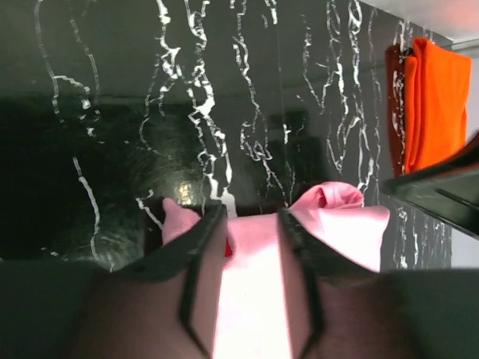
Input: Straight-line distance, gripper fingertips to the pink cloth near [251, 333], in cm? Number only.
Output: 10.8
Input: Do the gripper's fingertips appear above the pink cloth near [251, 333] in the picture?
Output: yes
